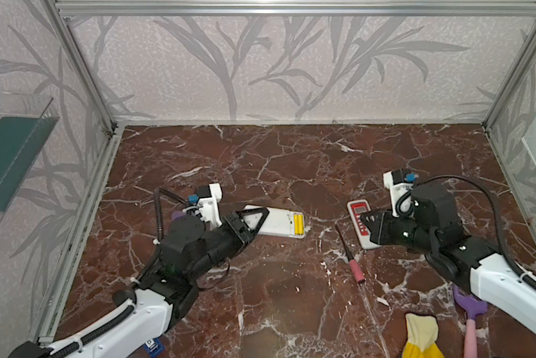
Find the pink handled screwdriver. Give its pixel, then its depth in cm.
(355, 265), 93.5 cm
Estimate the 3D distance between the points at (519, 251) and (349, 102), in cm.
60.7
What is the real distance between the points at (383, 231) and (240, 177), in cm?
49.4
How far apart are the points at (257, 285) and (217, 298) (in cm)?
9.5
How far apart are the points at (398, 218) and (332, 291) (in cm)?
26.7
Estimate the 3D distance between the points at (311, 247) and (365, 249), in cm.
13.3
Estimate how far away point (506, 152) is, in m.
1.223
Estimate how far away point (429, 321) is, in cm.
84.8
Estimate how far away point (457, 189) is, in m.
1.094
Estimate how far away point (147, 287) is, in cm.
62.7
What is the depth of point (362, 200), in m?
1.059
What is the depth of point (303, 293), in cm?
90.7
